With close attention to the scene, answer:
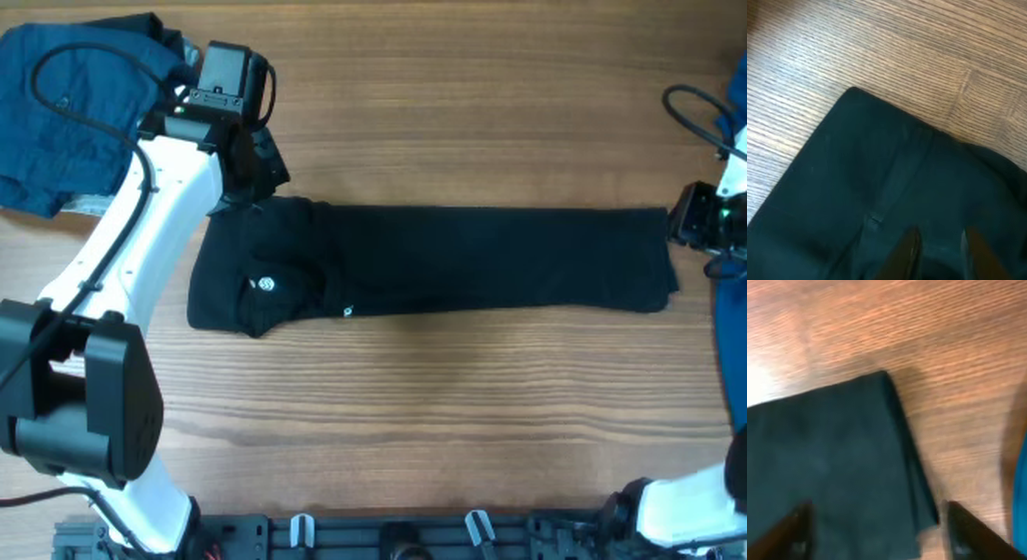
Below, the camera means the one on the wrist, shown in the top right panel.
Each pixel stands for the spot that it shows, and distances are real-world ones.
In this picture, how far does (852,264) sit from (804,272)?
0.106ft

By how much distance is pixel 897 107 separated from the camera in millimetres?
197

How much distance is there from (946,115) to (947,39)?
0.048 meters

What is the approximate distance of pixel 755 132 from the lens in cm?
20.9

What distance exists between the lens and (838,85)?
0.199m

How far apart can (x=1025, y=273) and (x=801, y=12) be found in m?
0.228

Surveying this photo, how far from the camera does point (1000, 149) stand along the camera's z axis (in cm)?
19.7

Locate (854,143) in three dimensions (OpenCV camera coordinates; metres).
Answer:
(-0.019, 0.002, 0.201)

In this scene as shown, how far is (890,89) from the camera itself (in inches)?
7.75

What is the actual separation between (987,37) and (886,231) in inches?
5.71

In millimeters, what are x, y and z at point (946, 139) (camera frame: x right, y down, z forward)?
(40, 0, 196)

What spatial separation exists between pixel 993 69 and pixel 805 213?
0.156 m

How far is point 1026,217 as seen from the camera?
0.192 metres

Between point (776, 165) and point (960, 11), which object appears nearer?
point (960, 11)

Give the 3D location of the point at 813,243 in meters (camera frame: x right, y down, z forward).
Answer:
(-0.048, 0.069, 0.216)

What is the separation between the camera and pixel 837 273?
0.716 ft

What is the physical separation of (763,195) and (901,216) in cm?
9.1

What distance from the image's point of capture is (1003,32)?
0.184 meters

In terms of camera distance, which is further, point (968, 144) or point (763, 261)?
point (763, 261)

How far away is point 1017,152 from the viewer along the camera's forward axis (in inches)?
7.72
